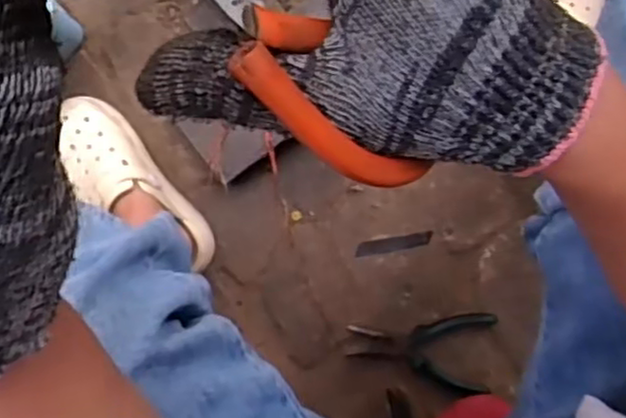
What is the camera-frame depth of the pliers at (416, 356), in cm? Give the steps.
Edge pixels: (346, 327), (493, 327)
True size parallel to the image plane ≈ 18.2 cm
Size in the image = 493 - 346 = 147 px
Focal length ≈ 670 px
Depth = focal length · true size / size in the image = 670 · 18.2 / 147 = 83.0 cm
